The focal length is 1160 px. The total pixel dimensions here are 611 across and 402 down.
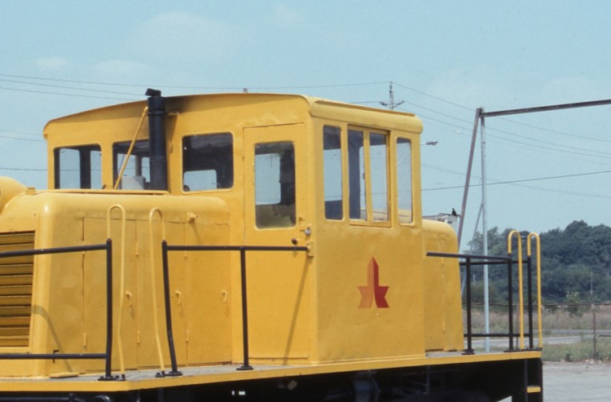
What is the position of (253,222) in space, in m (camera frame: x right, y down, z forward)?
(-0.41, 0.17, 9.24)

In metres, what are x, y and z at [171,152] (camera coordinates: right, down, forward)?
(-1.09, -0.39, 9.42)

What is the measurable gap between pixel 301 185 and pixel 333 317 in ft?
3.63

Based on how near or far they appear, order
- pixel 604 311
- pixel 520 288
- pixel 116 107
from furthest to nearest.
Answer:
1. pixel 604 311
2. pixel 520 288
3. pixel 116 107

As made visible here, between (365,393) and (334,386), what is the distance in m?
0.31

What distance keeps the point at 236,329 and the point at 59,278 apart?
1.73 meters

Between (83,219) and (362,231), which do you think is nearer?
(83,219)

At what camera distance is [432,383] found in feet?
37.3

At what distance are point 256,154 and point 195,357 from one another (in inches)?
66.2

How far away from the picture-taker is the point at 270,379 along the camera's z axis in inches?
355

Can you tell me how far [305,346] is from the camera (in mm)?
9122

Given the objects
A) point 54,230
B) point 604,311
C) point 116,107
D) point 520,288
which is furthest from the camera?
point 604,311

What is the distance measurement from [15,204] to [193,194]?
165 centimetres

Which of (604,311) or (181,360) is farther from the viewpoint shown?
(604,311)

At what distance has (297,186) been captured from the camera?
914cm

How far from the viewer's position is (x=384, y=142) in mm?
10113

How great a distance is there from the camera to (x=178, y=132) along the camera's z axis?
30.9ft

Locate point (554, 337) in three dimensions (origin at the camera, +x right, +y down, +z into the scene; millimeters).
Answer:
(10820, 5929, 51125)

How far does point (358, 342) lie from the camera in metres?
9.65

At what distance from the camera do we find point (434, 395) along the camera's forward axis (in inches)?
438

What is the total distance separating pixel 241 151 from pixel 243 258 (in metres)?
1.19

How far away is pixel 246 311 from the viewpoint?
8519 millimetres

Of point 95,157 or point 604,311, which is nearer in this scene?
point 95,157
